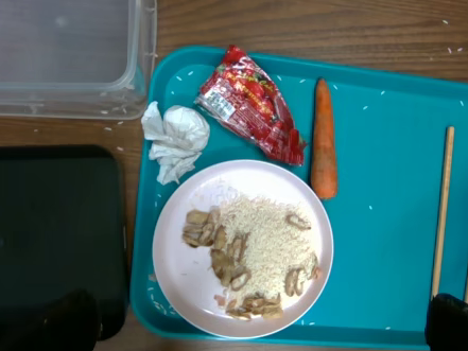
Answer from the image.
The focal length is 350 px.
### If this photo were flipped top to bottom, which half would the orange carrot located at column 323, row 169 appear in, right or left?
right

### With the camera looking straight north, which compass direction, east or west, leads from the white tissue located at column 176, row 135 toward the orange carrot located at column 323, row 169?
east

### If the gripper moved a little to the left in this view, would it get closer to the white tissue located at column 176, row 135?
yes

